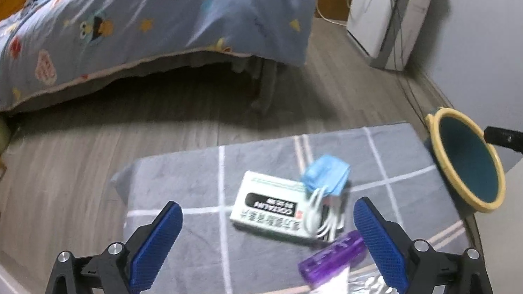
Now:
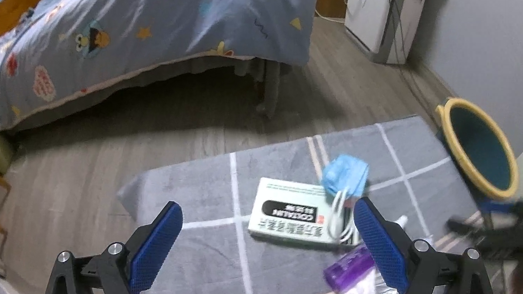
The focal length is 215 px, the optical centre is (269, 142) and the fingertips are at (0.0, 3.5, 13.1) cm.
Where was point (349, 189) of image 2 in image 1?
[327, 187]
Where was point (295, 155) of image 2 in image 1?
[281, 152]
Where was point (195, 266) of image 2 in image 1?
[178, 250]
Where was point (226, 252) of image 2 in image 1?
[208, 239]
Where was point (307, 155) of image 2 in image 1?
[292, 153]
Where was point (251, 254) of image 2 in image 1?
[231, 242]
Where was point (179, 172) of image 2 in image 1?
[171, 161]
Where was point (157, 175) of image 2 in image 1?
[150, 163]
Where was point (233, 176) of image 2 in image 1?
[221, 168]
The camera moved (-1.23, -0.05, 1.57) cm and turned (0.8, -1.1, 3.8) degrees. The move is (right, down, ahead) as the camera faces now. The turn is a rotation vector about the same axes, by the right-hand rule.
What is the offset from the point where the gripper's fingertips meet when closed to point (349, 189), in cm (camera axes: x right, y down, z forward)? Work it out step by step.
In image 1: (327, 187)
Lens distortion: too large to triangulate
Depth ≈ 22.5 cm
Right of the camera ≈ 9.0 cm
Down from the camera ≈ 5.3 cm
From the fingertips = (right, down, depth) - fingertips = (9.0, 5.3, 22.5) - (0.0, 3.5, 13.1) = (9.0, 1.8, 9.4) cm
Is that point where the fingertips would close? no
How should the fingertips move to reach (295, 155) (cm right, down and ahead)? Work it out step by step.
In image 1: (281, 152)
Lens distortion: small
Corrected for the turn = (281, 152) rotated by (-0.8, 1.1, -3.8) degrees = (286, 154)
Disparity in x = 286 - 295 = -9 px, too small to triangulate
Depth ≈ 30.7 cm
Right of the camera ≈ 3.8 cm
Down from the camera ≈ 2.0 cm
From the fingertips = (right, down, depth) - fingertips = (3.8, 2.0, 30.7) - (0.0, 3.5, 13.1) = (3.8, -1.5, 17.6) cm
Is that point where the fingertips would close? no
